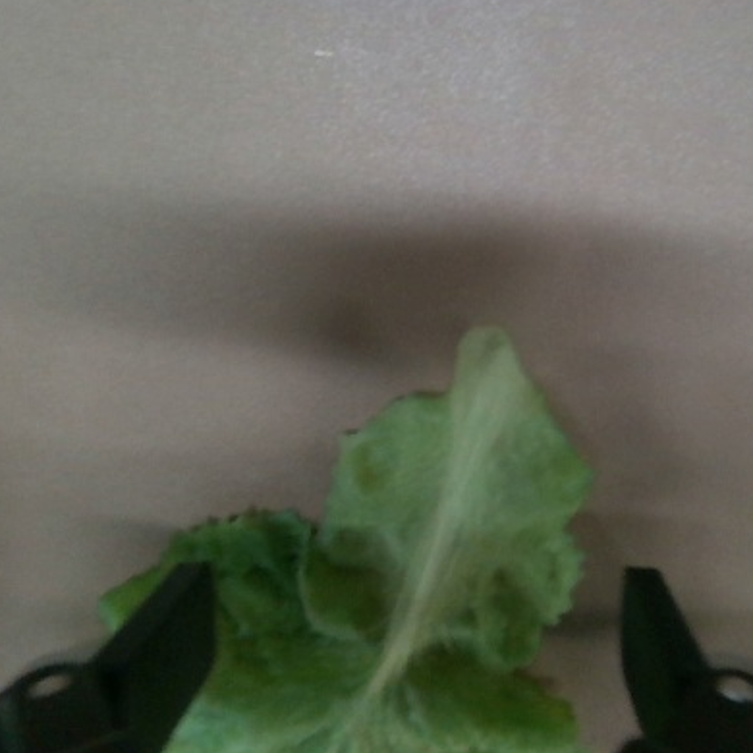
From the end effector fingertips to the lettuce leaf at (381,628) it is 1.3 centimeters.
